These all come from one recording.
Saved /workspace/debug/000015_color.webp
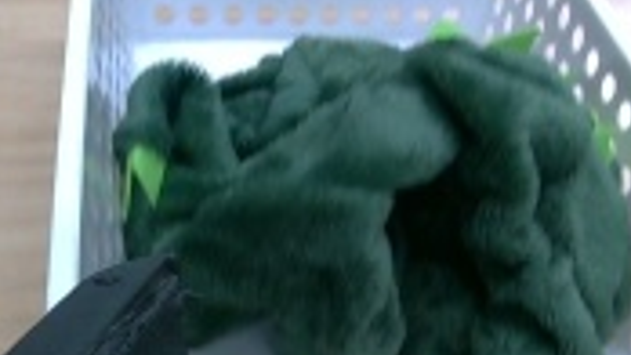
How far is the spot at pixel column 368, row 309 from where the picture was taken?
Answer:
~176 mm
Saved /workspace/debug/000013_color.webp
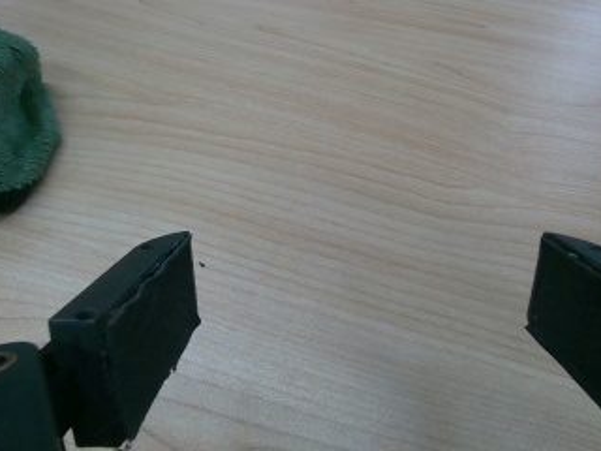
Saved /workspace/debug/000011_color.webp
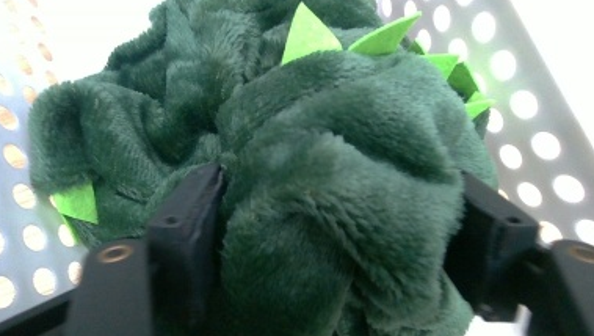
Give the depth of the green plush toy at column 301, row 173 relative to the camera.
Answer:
~62 mm
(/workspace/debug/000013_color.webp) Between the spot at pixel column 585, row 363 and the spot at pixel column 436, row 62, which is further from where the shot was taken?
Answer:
The spot at pixel column 436, row 62
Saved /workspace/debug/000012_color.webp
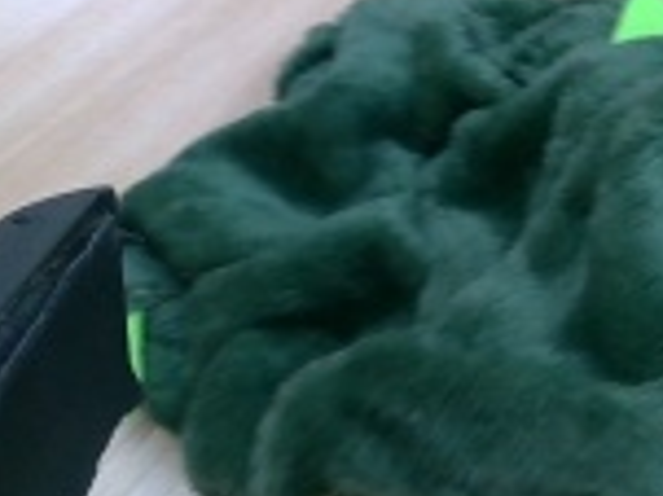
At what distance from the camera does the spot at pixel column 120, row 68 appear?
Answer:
~280 mm
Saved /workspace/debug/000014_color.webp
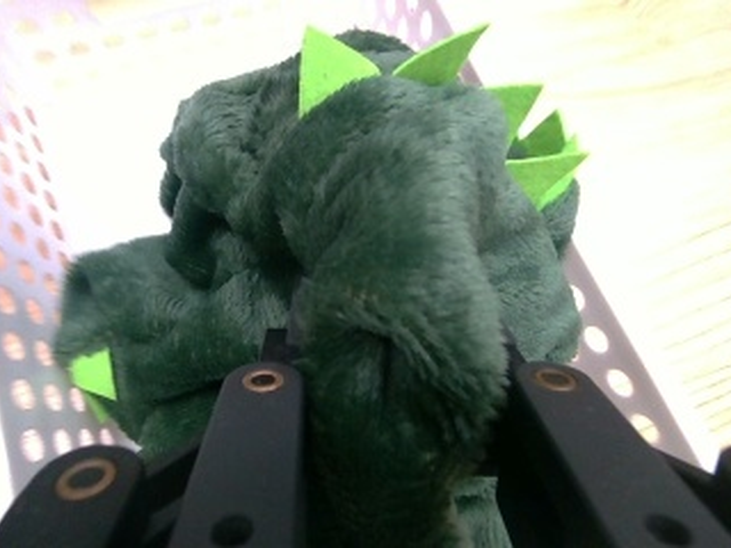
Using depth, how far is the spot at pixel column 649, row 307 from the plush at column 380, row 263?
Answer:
~202 mm
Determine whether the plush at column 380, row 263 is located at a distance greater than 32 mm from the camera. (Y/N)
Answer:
Y
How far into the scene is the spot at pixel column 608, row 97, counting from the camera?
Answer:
~267 mm
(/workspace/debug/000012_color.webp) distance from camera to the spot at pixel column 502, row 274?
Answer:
~157 mm
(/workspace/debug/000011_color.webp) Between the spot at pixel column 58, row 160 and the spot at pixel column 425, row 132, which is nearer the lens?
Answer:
The spot at pixel column 425, row 132
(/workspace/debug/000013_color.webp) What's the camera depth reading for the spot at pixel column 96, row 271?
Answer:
~157 mm
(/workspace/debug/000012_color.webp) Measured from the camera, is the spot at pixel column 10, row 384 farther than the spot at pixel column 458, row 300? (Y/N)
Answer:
N
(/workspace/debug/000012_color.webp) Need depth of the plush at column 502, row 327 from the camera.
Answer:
~147 mm
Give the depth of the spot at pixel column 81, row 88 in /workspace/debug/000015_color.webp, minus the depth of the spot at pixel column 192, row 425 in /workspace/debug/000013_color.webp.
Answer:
86 mm
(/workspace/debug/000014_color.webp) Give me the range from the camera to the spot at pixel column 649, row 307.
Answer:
~233 mm
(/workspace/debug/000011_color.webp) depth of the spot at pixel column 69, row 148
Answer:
~114 mm
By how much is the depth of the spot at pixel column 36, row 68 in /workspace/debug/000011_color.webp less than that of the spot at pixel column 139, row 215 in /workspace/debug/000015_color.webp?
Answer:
104 mm
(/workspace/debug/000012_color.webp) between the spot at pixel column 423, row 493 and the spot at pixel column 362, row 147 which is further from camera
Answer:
The spot at pixel column 362, row 147
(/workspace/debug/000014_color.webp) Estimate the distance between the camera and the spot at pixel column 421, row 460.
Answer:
~71 mm
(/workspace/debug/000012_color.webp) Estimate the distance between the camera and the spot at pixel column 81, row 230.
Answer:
~91 mm
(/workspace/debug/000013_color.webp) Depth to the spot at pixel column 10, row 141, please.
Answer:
~176 mm
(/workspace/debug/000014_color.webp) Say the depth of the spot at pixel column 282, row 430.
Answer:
~63 mm
